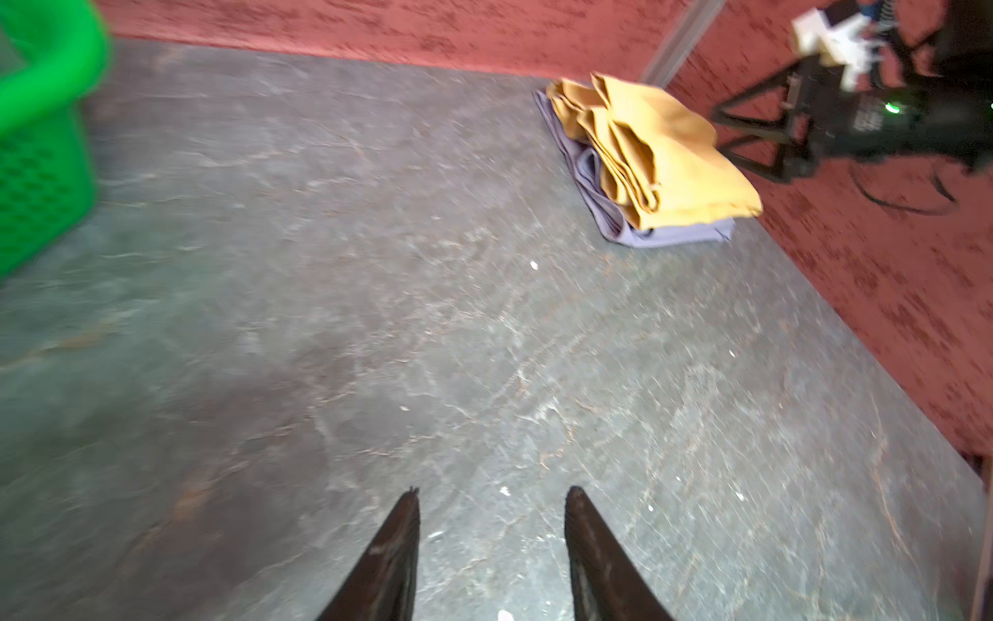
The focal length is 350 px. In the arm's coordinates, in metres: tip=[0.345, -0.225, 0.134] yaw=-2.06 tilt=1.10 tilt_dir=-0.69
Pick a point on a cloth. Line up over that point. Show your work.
Cloth: pixel (674, 184)
Spot straight below the gripper: (411, 532)
Offset right in the image ≈ 0.233 m
Offset up in the image ≈ 0.299 m
Image right, in the arm's axes = (cos(yaw), sin(yaw)) = (cos(-2.06), sin(-2.06)) = (-0.470, -0.883)
Image up, in the arm's axes = (-sin(yaw), cos(yaw)) = (0.883, -0.470)
Move = offset right × image right + offset up × image up = 0.233 × (-0.470, -0.883) + 0.299 × (0.883, -0.470) = (0.155, -0.346) m
Goal = tip + move = (0.345, -0.225) + (0.155, -0.346) = (0.500, -0.571) m
Length of the move = √(0.155² + (-0.346)²) = 0.379 m
Lined up before the move (within 0.02 m)? 0.379 ≥ 0.02, so no
